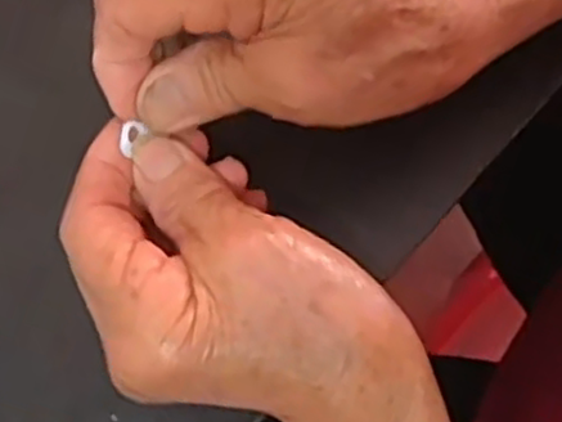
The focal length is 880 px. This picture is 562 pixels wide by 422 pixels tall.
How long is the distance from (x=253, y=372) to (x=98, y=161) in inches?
3.10

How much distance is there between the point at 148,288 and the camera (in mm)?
229

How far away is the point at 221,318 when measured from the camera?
0.228m

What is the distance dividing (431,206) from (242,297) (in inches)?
4.20

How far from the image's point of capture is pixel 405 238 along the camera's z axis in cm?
31.1

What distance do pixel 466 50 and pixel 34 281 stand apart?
16.6 centimetres

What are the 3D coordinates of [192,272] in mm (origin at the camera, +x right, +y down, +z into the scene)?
(-24, 16, 237)

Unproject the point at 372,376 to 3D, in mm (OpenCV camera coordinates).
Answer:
(23, 44, 243)

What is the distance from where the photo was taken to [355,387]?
24.2cm

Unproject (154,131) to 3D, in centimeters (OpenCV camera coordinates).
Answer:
(-4.0, -2.5, 27.0)

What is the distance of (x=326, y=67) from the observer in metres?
0.240

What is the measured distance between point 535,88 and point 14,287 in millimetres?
196

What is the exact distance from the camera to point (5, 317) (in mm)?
303

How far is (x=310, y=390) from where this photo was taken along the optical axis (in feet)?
0.785

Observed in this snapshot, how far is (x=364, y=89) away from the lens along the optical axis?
24.8 cm

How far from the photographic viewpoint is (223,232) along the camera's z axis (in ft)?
0.784

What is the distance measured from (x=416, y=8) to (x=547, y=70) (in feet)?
0.305

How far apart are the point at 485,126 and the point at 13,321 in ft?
0.589
